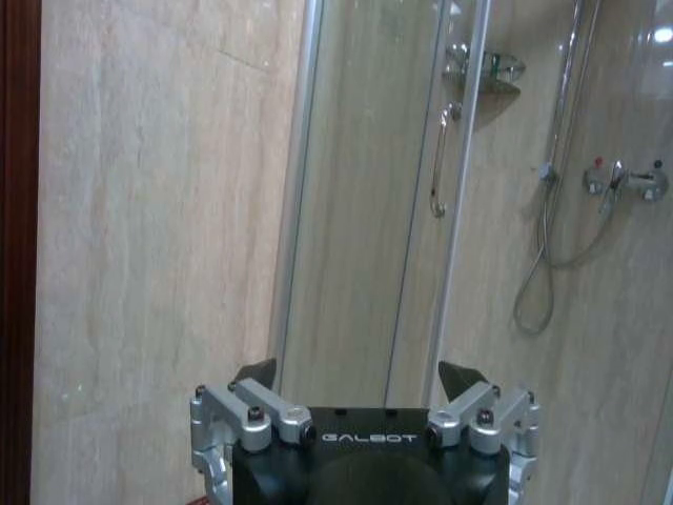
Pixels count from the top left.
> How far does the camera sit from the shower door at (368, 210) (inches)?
approx. 28.8 in
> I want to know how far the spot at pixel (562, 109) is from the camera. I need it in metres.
approx. 1.198 m
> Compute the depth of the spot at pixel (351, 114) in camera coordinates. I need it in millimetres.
approx. 775 mm
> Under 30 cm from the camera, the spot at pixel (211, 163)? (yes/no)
no
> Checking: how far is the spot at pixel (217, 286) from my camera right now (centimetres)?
approx. 81.5 cm
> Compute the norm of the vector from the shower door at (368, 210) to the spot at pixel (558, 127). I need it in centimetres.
approx. 90.1 cm
